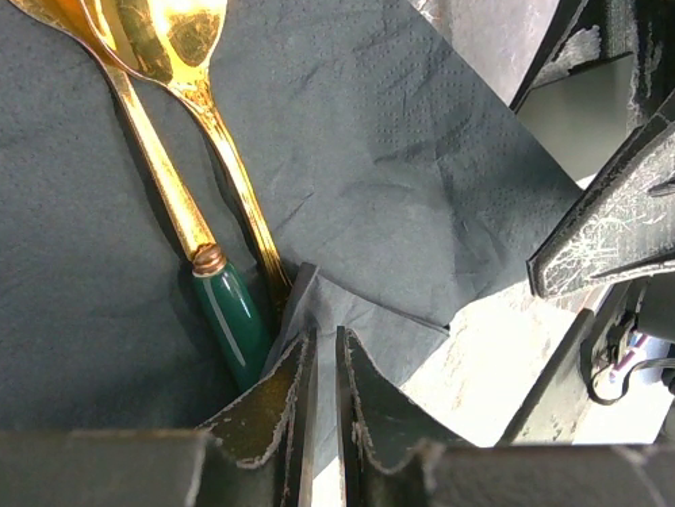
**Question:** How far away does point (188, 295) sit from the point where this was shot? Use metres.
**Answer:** ~0.127 metres

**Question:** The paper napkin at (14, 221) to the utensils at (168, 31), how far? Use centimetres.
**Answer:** ~4.6 centimetres

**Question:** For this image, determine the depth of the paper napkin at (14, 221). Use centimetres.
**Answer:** ~9.7 centimetres

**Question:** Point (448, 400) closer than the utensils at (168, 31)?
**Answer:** nope

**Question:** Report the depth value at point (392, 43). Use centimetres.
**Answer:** ~16.0 centimetres

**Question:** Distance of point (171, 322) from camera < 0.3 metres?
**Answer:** yep

